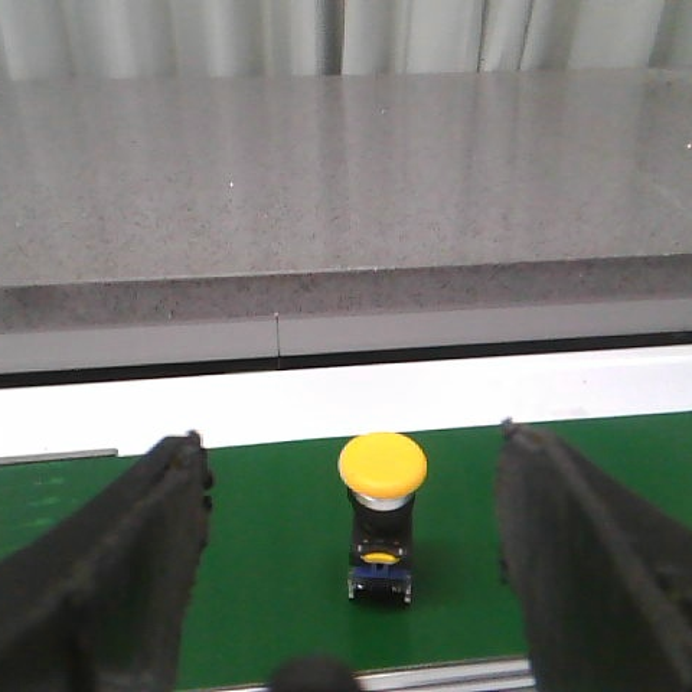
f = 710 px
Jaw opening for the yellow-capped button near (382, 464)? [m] 0.038
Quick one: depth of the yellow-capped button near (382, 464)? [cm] 31.1
